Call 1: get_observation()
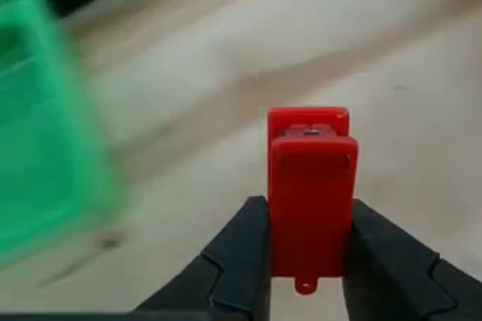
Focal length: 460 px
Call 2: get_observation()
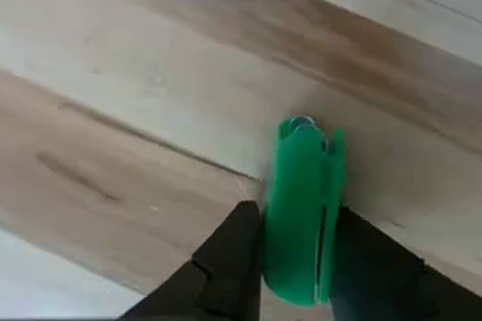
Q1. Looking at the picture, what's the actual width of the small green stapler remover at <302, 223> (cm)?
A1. ~1.4 cm

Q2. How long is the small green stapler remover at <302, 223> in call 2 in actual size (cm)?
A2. ~3.7 cm

